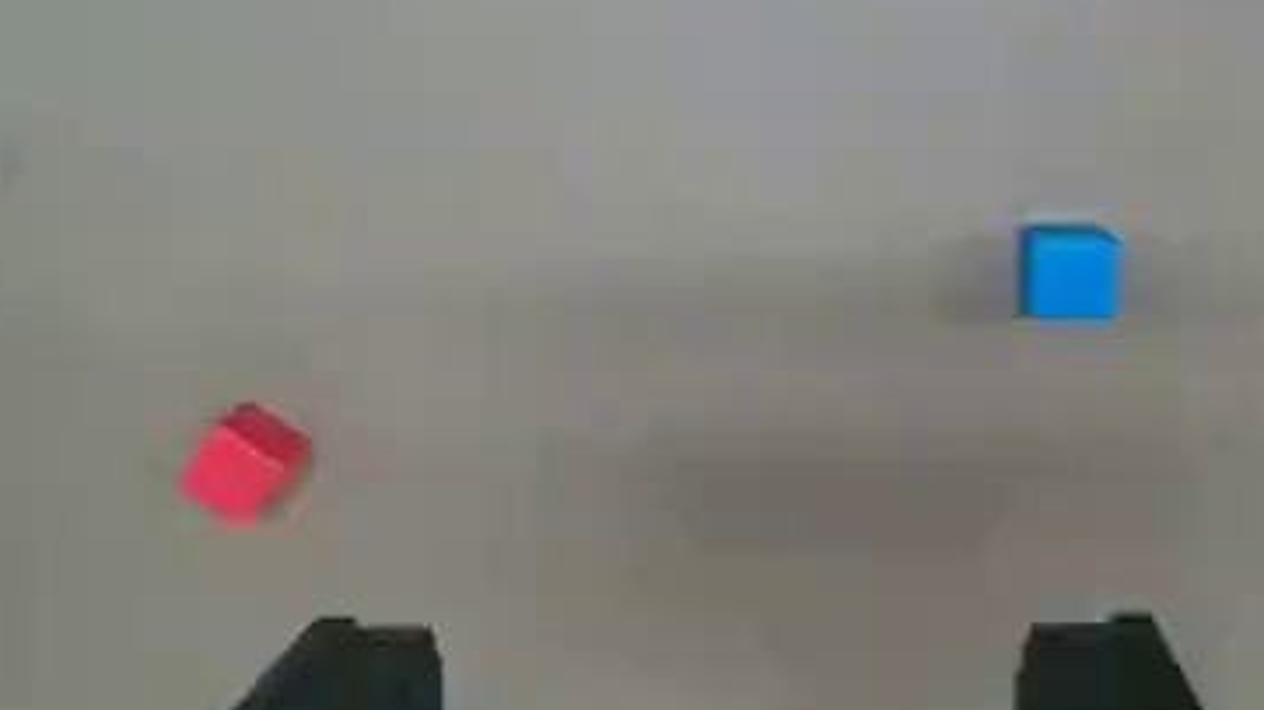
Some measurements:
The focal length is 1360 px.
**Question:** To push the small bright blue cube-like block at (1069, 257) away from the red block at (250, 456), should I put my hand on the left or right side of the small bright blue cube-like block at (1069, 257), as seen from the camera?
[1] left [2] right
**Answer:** 1

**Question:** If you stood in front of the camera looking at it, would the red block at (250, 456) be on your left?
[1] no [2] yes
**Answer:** 1

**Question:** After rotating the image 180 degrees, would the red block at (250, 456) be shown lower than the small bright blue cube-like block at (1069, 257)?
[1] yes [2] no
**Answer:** 2

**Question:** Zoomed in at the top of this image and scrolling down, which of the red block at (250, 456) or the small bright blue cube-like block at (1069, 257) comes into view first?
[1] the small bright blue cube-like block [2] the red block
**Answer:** 1

